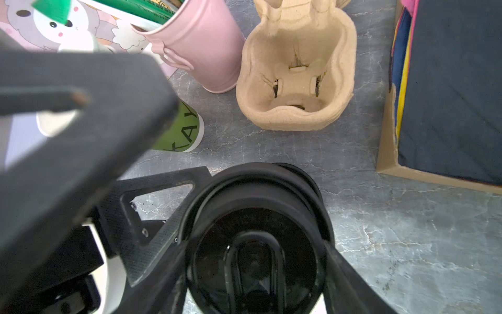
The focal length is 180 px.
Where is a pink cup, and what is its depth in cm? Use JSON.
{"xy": [201, 38], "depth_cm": 17.8}
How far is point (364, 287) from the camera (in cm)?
6.5
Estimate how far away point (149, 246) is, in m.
0.11
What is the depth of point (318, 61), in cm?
18.7
